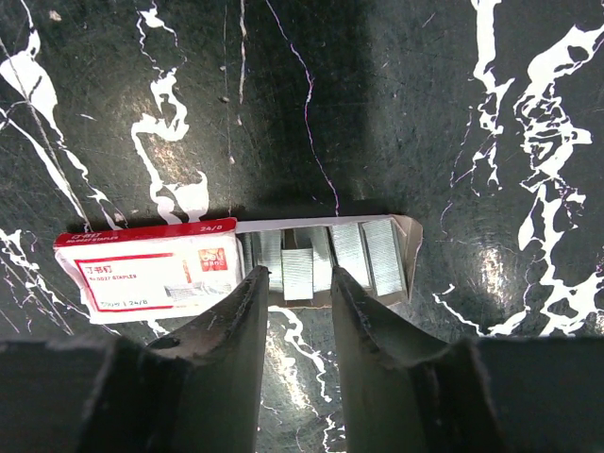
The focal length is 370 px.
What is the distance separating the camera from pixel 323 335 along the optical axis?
180 millimetres

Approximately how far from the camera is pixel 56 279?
156 mm

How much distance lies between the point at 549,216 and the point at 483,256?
1.20 inches

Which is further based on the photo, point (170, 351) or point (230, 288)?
point (230, 288)

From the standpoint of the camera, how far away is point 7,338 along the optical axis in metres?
0.17

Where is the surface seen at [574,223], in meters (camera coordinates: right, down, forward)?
(0.114, -0.003, 0.155)

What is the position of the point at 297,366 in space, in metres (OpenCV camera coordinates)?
(-0.004, 0.070, 0.190)

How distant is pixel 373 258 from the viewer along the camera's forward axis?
0.511ft

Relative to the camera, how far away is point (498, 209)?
15.0cm

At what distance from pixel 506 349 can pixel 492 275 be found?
0.488 feet

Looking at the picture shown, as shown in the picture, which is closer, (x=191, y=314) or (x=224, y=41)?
(x=224, y=41)

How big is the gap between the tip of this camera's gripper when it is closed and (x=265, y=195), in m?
0.04

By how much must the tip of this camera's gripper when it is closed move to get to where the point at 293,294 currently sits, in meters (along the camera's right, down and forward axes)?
(-0.003, 0.007, 0.002)

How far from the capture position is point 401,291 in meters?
0.17

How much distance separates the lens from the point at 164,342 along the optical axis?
0.08 metres

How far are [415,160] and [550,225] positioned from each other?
0.228ft

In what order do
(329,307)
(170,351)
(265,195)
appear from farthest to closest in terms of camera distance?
(329,307)
(265,195)
(170,351)

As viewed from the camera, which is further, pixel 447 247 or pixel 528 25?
pixel 447 247

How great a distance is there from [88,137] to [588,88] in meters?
0.17

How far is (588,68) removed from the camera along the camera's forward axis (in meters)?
0.12

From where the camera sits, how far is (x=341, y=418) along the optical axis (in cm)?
21.5

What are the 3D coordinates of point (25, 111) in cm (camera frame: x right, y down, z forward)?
(-9.4, -4.0, 12.2)

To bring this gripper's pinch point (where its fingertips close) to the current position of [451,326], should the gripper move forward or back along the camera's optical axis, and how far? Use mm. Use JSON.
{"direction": "forward", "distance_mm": 32}

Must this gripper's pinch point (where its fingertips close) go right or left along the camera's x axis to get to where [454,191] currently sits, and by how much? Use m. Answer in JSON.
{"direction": "right", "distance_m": 0.060}

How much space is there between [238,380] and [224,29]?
101 millimetres

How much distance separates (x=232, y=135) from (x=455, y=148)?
3.20 inches

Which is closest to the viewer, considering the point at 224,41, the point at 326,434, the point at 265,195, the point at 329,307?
the point at 224,41
